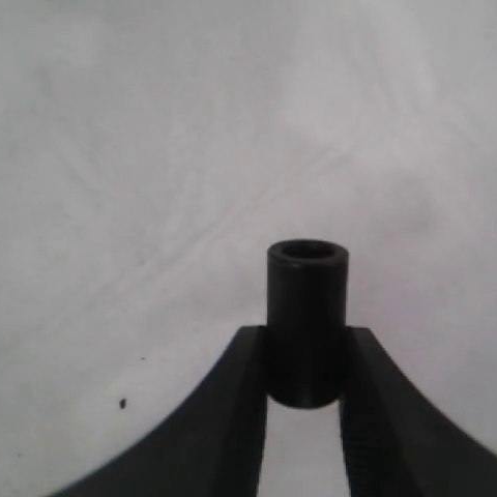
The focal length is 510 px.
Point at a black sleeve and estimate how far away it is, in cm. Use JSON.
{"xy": [308, 280], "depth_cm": 10.8}
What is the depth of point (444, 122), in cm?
20.5
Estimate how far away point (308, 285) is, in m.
0.108
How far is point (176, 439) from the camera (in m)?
0.072
